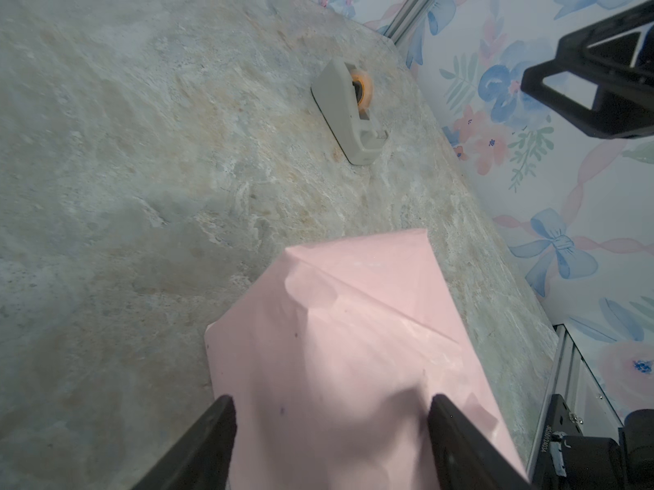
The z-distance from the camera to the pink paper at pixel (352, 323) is 3.6 in.
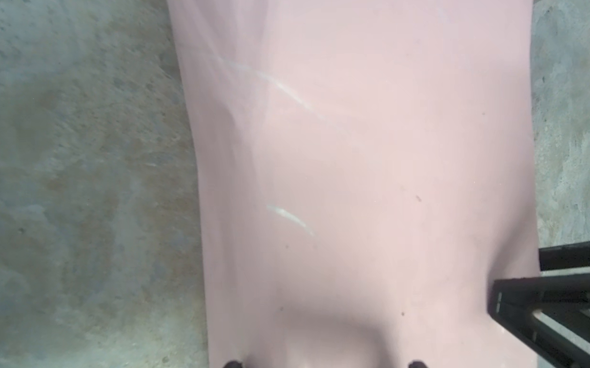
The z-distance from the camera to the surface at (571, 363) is 4.1 in.
